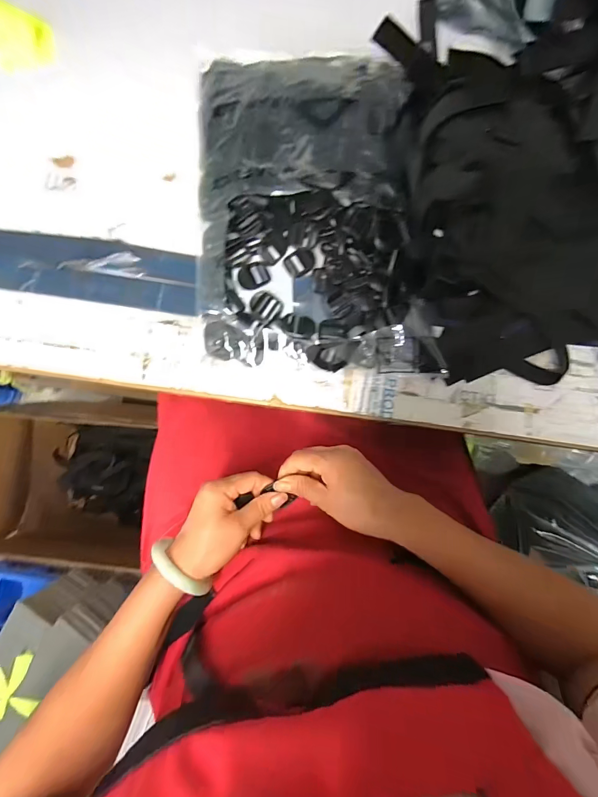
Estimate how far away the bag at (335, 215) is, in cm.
38.7
